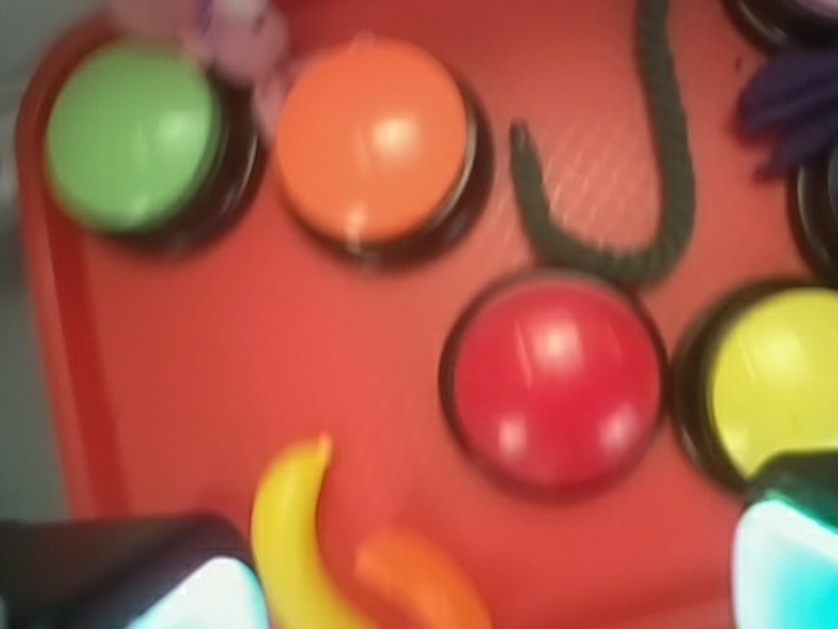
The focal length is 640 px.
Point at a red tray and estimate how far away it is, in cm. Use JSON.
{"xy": [190, 364], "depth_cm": 25.9}
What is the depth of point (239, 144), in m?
0.248
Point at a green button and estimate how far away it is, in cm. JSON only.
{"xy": [136, 122], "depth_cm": 23.4}
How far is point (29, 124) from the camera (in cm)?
25.5
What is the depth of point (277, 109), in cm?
24.9
